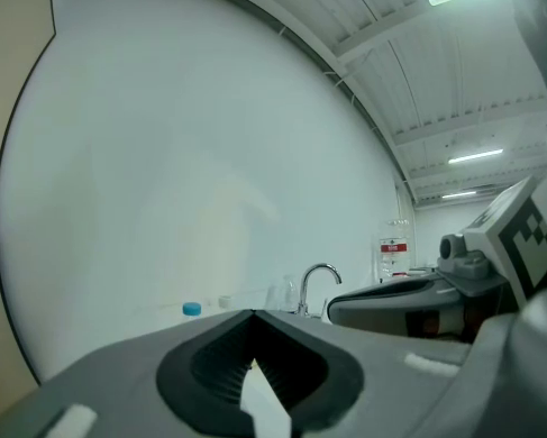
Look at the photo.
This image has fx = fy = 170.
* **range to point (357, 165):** 140 cm
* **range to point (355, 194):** 124 cm
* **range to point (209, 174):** 47 cm
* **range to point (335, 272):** 59 cm
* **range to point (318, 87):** 118 cm
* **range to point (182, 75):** 44 cm
